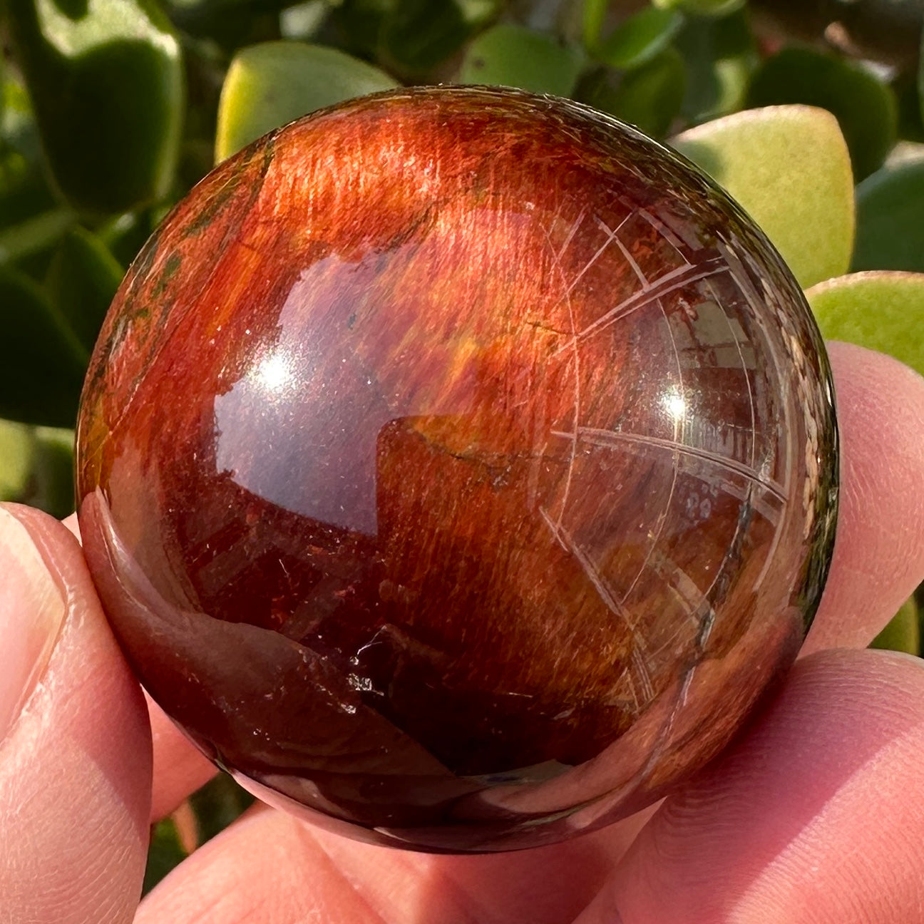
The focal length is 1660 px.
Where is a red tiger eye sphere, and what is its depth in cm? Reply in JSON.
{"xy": [460, 470], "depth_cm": 8.4}
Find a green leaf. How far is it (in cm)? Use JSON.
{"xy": [784, 180], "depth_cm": 13.1}
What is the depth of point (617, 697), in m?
0.088
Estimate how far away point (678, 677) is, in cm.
8.9
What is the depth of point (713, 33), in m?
0.181
